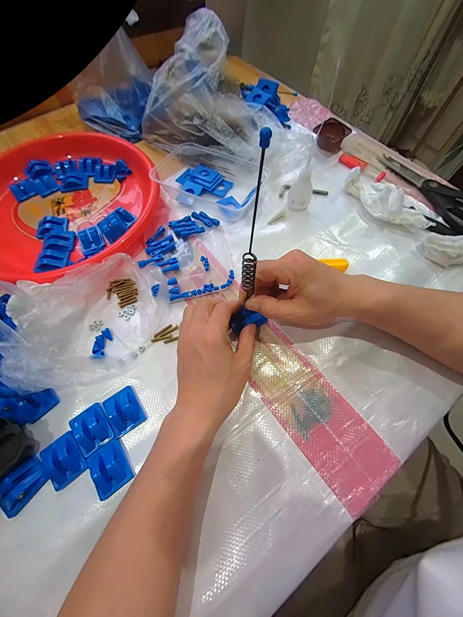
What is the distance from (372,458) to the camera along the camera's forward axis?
24.8 centimetres

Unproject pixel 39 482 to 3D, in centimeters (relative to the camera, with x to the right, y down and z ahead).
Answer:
(-19.4, 17.6, 24.6)

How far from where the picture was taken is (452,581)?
20.5 cm

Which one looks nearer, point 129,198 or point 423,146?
point 129,198

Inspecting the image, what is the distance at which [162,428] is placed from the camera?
0.24 meters

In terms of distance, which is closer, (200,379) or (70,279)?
(200,379)

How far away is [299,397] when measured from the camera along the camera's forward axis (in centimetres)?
27.3

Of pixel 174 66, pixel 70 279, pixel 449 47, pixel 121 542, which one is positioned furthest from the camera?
pixel 449 47

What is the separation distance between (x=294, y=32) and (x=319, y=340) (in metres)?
1.09

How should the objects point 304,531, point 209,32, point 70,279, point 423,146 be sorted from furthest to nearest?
point 423,146, point 209,32, point 70,279, point 304,531

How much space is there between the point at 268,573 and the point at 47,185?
59.8 cm

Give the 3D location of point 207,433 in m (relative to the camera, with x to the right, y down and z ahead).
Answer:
(-0.022, 0.114, 0.220)

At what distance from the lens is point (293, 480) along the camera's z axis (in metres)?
0.24

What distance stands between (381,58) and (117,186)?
121.5 centimetres

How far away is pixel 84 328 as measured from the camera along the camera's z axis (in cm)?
31.5

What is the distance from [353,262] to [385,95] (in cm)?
133.8

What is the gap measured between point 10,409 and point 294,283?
339 mm

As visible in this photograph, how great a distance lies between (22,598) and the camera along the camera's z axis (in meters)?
0.22

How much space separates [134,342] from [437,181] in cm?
54.4

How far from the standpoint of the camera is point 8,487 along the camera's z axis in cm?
23.1

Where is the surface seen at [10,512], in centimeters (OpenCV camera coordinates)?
(-21.2, 19.6, 23.3)

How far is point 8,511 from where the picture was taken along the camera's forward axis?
9.16 inches

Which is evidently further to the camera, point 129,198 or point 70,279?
point 129,198
